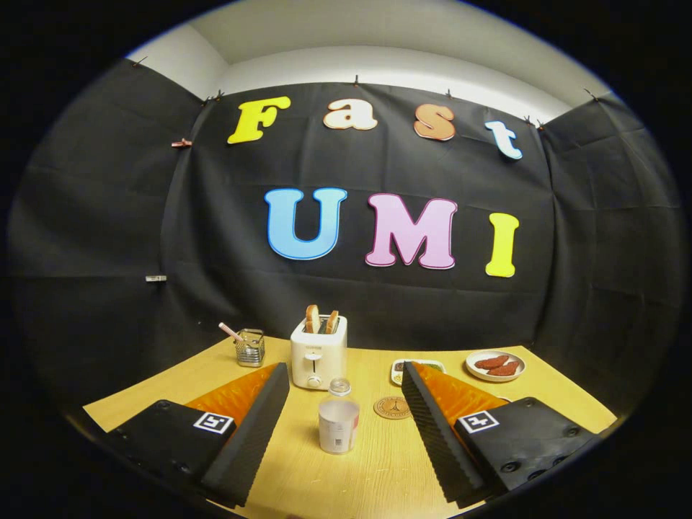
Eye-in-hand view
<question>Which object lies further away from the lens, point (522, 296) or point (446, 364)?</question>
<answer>point (522, 296)</answer>
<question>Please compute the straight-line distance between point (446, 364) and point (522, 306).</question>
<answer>54.9 cm</answer>
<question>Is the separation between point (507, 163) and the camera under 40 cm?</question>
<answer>no</answer>
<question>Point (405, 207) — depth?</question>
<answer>85.0 cm</answer>
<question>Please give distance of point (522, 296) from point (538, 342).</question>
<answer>32.1 cm</answer>
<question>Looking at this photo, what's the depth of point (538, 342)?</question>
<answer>79.6 cm</answer>
